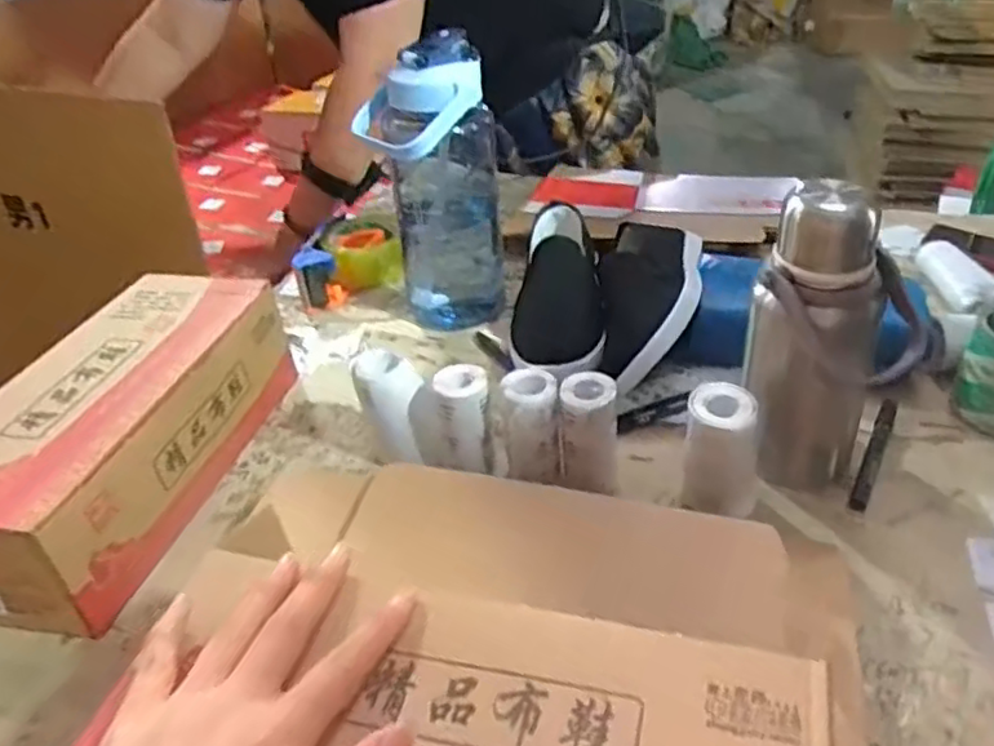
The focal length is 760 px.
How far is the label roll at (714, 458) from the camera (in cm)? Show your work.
Edges: (727, 382), (717, 514)
Actual span ≈ 10.2 cm
Span in the image = √((727 - 717)² + (514 - 382)²) = 132 px
Distance from the camera = focal length × actual span / span in the image = 760 × 10.2 / 132 = 58.7 cm
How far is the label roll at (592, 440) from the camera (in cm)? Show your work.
Edges: (587, 371), (587, 491)
Actual span ≈ 9.4 cm
Span in the image = 491 - 371 = 120 px
Distance from the camera = focal length × actual span / span in the image = 760 × 9.4 / 120 = 59.5 cm
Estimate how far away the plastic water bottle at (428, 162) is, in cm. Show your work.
Edges: (405, 48), (472, 329)
Actual span ≈ 29.5 cm
Span in the image = √((472 - 405)² + (329 - 48)²) = 289 px
Distance from the camera = focal length × actual span / span in the image = 760 × 29.5 / 289 = 77.6 cm
